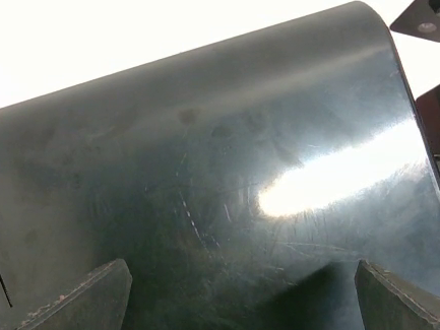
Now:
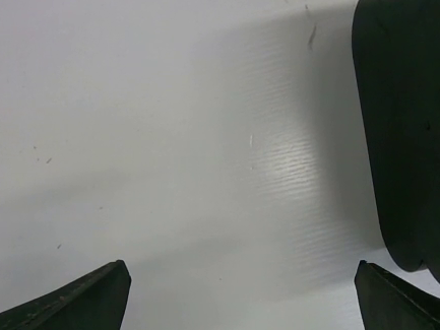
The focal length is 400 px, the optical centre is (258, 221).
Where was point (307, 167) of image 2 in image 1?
hidden
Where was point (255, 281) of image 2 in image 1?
out of view
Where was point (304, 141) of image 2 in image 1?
hidden
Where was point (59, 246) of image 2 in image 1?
out of view
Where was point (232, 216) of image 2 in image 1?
hidden
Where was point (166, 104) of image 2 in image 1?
hidden
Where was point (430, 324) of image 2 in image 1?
on the gripper
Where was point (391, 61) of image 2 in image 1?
hidden
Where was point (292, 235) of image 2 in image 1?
out of view
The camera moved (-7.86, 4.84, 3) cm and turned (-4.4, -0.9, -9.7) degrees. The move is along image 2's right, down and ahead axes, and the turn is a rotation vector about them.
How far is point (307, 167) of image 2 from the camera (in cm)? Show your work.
Same point in image 1: hidden, so can't triangulate
Estimated depth ≈ 30.9 cm
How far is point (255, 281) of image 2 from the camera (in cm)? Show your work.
Same point in image 1: out of view, so can't triangulate
Estimated depth ≈ 31.3 cm
